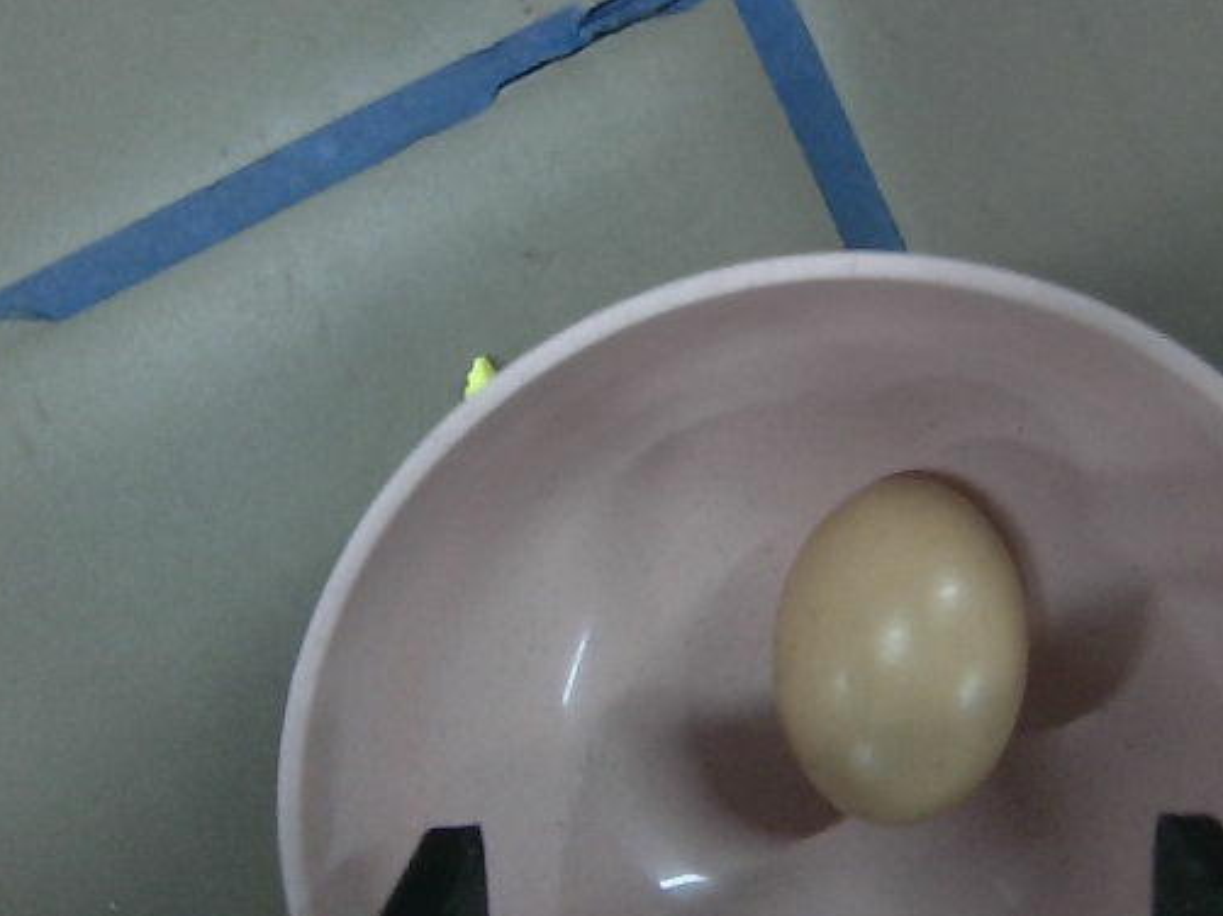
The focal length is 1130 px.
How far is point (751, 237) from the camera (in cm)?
19.9
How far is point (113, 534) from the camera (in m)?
0.20
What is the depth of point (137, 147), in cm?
19.6
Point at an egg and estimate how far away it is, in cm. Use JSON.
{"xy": [902, 646], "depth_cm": 17.4}
